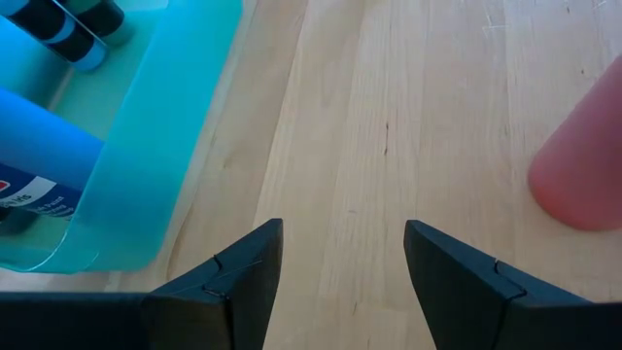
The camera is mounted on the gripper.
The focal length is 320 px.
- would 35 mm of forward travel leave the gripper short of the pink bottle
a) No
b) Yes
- a
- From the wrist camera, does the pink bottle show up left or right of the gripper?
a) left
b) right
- b
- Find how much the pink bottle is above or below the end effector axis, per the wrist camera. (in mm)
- Up: 15 mm
